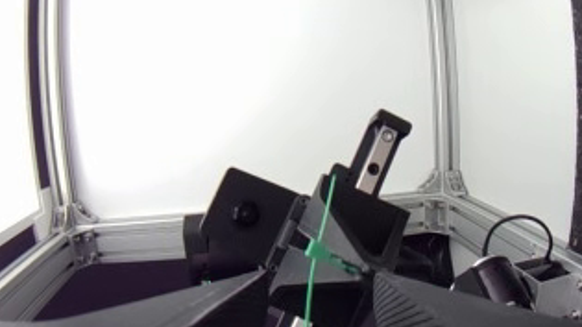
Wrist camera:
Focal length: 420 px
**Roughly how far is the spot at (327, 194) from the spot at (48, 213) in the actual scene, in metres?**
0.689 metres.

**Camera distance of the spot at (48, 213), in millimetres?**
693 millimetres.

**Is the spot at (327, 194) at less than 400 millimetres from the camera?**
Yes.

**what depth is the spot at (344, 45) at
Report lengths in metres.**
0.759 metres.

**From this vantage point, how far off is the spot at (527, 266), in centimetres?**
43.8 centimetres.

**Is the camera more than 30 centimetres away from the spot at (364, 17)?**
Yes.

